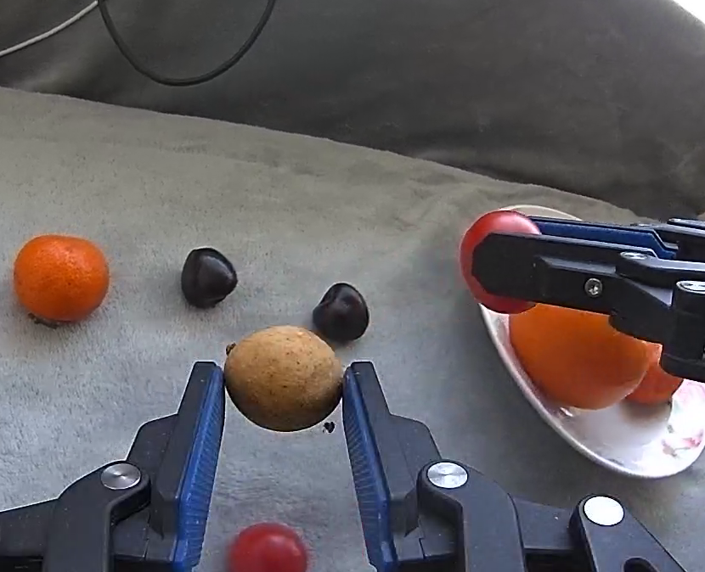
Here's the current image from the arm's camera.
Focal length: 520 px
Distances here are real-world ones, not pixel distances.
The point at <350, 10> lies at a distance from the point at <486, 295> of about 20.8 cm.
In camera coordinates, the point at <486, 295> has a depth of 16.0 cm.
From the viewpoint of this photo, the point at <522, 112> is 36.6 cm away.
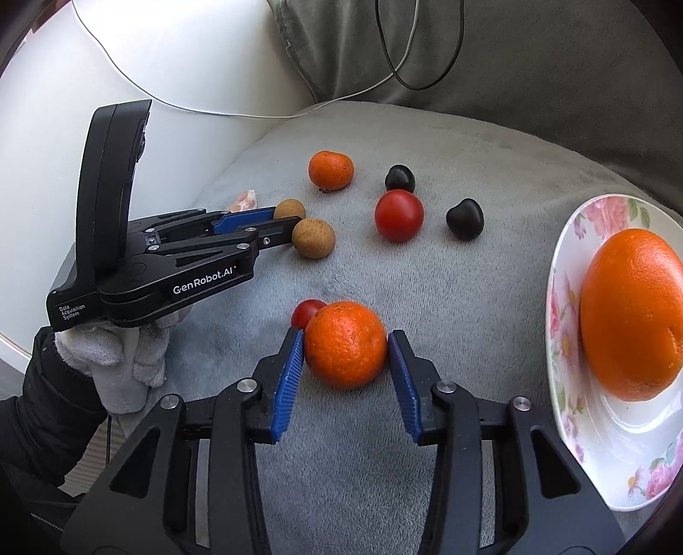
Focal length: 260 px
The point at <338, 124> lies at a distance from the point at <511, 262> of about 24.1 cm.
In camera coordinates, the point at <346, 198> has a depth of 19.9 cm.
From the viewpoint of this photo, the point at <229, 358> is 15.0 cm away.
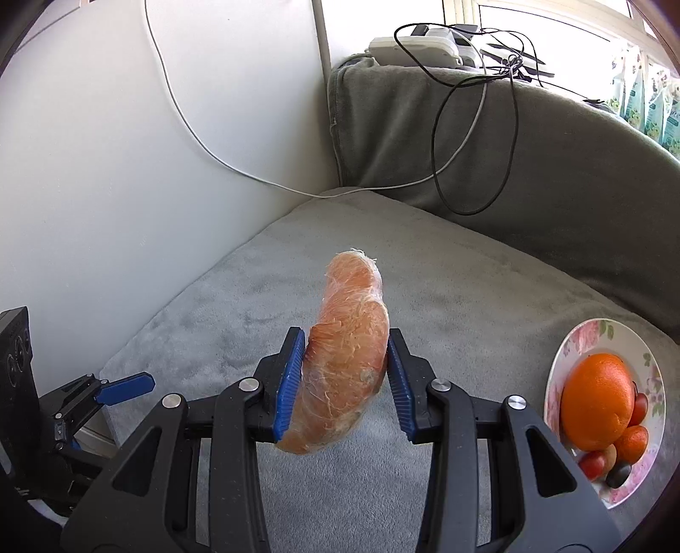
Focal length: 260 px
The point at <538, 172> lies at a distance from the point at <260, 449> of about 36.8 cm.
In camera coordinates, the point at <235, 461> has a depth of 4.5 cm.
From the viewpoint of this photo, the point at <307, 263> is 29.2 cm away.
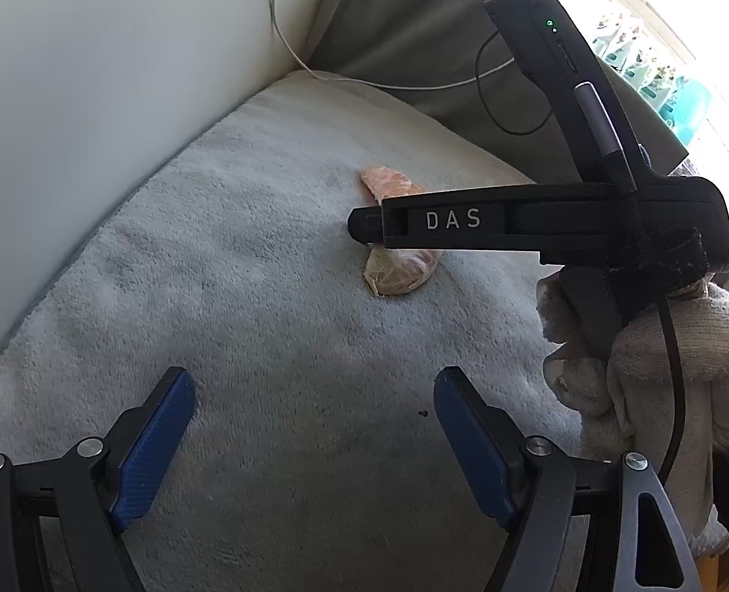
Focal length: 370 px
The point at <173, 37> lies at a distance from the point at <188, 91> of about 4.5 cm.
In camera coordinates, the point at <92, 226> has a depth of 12.9 cm.
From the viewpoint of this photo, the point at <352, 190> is 22.3 cm away.
